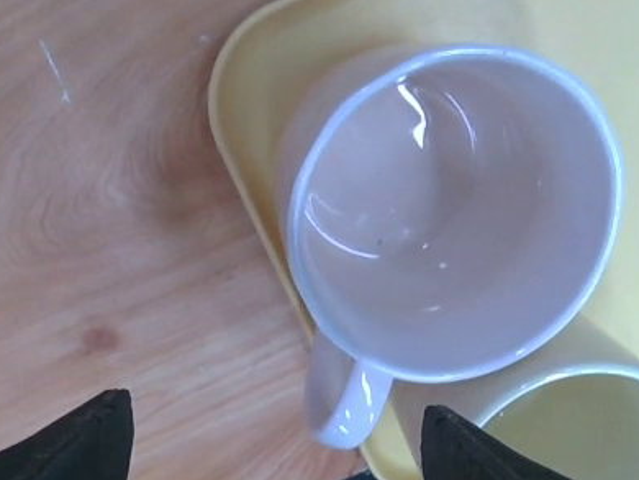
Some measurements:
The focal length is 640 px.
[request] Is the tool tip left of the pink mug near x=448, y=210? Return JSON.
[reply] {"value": true}
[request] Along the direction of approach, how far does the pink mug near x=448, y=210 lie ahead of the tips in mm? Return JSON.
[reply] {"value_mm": 114}
